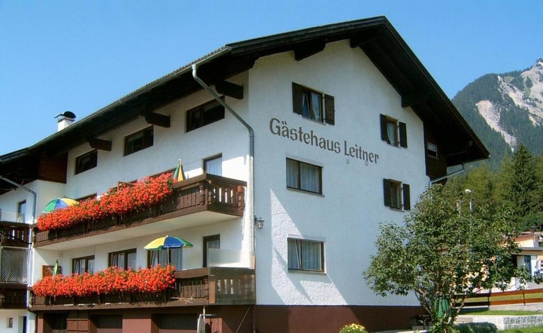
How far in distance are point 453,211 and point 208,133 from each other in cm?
793

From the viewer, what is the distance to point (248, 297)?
18.2 m

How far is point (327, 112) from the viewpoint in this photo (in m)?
22.6

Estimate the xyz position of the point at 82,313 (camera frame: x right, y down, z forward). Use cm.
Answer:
(-683, 530, 2402)

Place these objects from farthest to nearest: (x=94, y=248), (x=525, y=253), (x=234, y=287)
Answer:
(x=525, y=253), (x=94, y=248), (x=234, y=287)

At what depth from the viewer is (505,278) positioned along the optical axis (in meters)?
19.2

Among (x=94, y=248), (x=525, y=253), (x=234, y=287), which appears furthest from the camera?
(x=525, y=253)

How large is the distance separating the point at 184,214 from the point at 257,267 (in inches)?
101

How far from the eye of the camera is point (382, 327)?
2298cm

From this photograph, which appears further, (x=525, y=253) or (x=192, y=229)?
(x=525, y=253)

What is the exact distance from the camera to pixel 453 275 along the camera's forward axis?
19141 millimetres

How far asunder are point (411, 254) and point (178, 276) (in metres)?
6.92

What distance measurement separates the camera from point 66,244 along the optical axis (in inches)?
1011

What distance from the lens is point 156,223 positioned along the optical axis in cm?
2028

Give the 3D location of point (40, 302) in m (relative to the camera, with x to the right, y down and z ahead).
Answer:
(-8.98, 5.30, 25.77)

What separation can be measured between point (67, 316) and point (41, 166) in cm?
650

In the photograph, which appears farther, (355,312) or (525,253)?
(525,253)

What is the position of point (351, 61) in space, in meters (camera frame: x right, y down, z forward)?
(2.92, -3.83, 24.28)

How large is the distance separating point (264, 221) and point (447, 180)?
1228 cm

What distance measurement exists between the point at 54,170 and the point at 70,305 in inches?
271

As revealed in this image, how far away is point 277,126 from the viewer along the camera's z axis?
66.9ft

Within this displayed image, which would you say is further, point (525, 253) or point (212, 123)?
point (525, 253)

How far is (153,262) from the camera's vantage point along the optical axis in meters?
22.4
